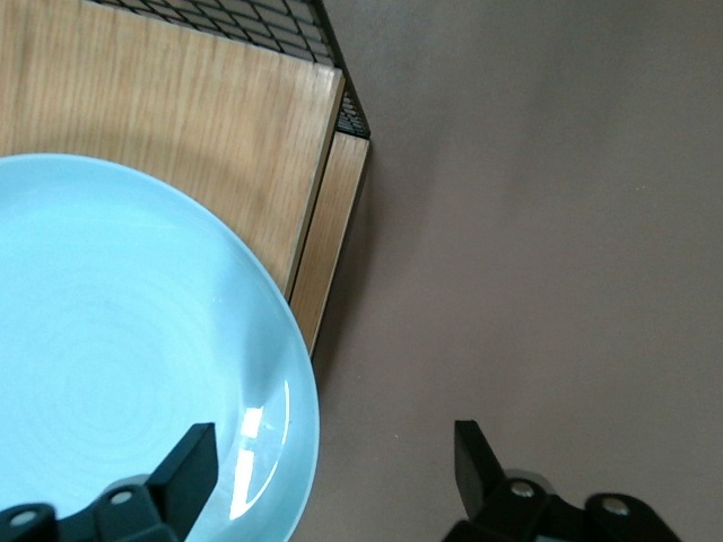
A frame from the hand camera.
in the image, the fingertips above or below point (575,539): Above
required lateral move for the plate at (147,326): Left
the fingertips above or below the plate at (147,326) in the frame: Below
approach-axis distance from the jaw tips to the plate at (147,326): 10 millimetres
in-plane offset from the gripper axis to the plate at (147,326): Left 73 millimetres and up 38 millimetres
